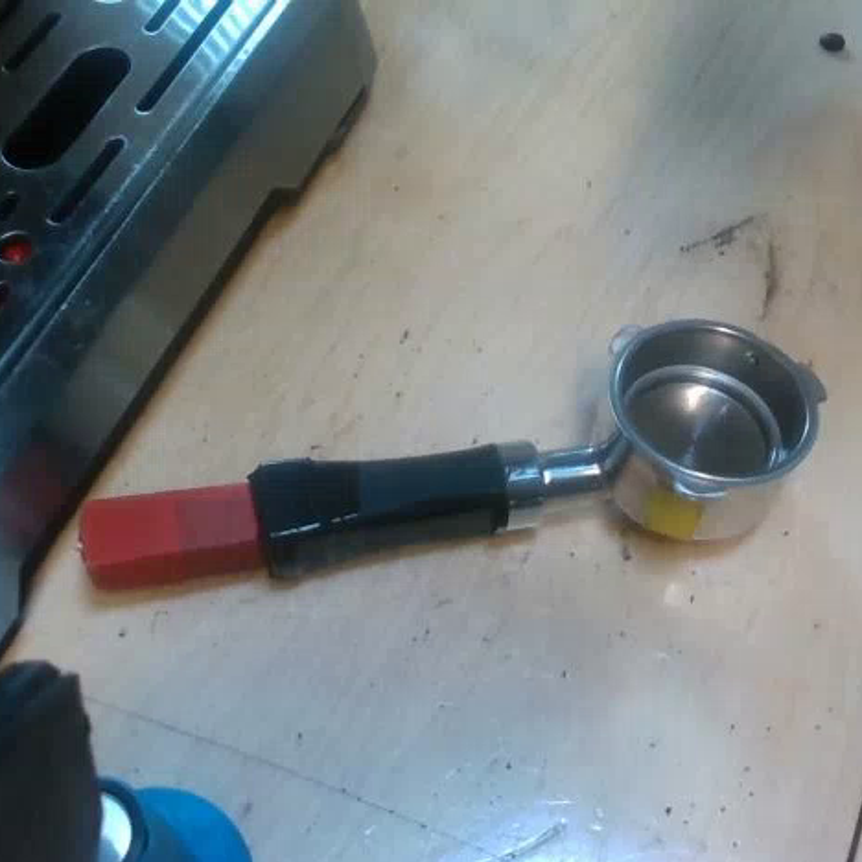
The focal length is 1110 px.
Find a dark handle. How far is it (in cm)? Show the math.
Pixel: (325, 511)
Edges: (260, 524), (503, 474)
Apparent span = √((503 - 260)² + (524 - 474)²) = 248 px
Actual span ≈ 6.9 cm
Distance = focal length · actual span / apparent span = 1110 · 6.9 / 248 = 30.9 cm
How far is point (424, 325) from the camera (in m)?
0.372
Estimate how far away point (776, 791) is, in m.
0.296
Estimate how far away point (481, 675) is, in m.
0.310
